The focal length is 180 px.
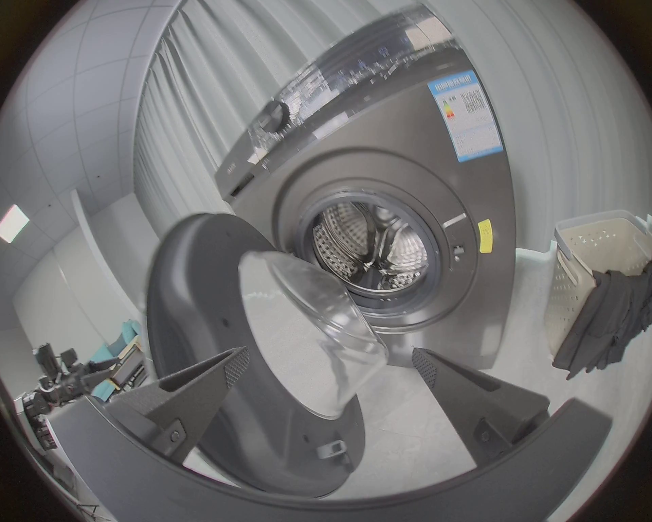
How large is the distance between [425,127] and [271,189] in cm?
30.5

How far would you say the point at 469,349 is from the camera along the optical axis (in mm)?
348

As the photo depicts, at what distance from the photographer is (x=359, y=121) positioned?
208 millimetres

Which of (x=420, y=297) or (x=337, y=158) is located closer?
(x=337, y=158)

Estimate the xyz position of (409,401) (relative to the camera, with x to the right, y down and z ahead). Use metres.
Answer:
(0.262, 0.446, 0.434)

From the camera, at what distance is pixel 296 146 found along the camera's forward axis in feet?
0.887

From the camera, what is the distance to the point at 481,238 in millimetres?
217

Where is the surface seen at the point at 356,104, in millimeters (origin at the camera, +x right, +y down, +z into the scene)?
(41, -216, 194)

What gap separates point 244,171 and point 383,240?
49.6 cm

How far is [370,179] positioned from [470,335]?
40.9cm

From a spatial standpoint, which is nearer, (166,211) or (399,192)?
(399,192)

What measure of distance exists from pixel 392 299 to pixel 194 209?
193.9 cm

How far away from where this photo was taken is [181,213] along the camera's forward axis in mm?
1678

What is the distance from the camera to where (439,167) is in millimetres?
198

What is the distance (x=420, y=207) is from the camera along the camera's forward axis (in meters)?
0.252

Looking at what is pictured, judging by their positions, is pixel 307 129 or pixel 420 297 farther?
pixel 420 297

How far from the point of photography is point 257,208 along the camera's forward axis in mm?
410

